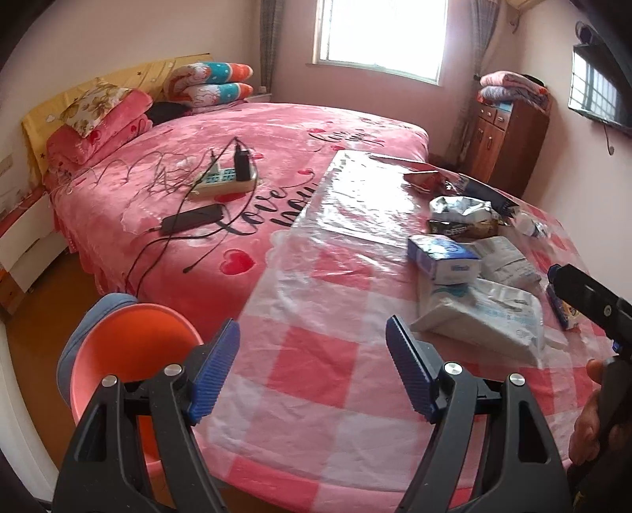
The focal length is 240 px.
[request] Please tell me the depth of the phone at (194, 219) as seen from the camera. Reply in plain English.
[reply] I'd say 45.6 centimeters.
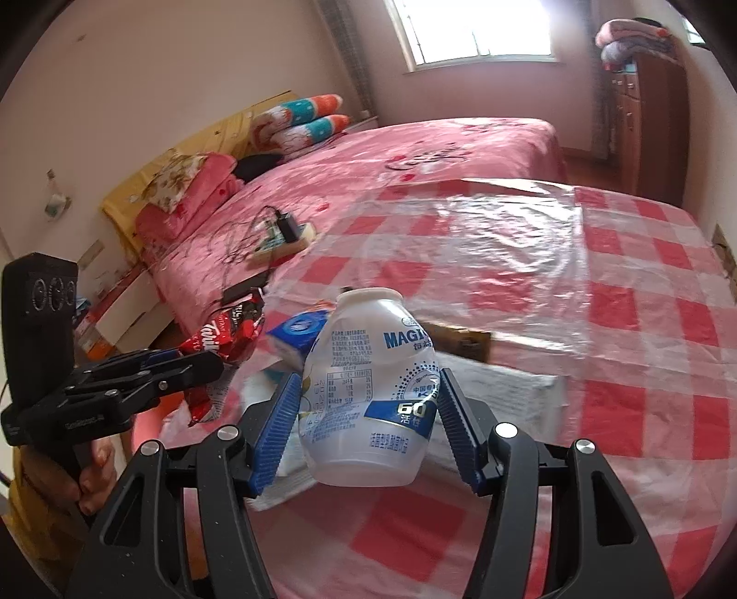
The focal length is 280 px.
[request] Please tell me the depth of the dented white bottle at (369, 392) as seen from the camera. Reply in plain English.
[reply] I'd say 10.8 centimeters.
